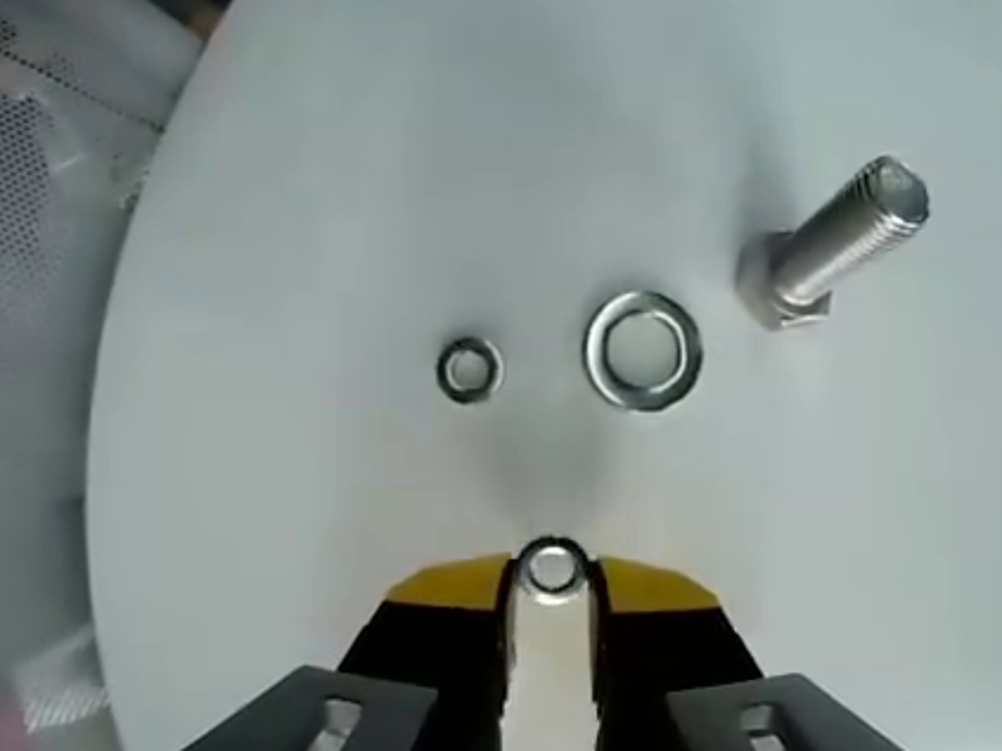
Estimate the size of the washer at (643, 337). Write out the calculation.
Real span: about 3.4 cm
Edges: (643, 292), (643, 411)
Span in the image = 411 - 292 = 119 px
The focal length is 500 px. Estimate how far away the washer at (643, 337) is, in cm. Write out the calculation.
Distance = focal length * real span / span in the image = 500 * 3.4 / 119 = 14.3 cm
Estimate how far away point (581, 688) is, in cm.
12.0
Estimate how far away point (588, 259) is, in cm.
14.9
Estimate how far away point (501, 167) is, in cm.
15.6
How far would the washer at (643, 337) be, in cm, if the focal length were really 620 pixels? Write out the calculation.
Distance = focal length * real span / span in the image = 620 * 3.4 / 119 = 17.7 cm
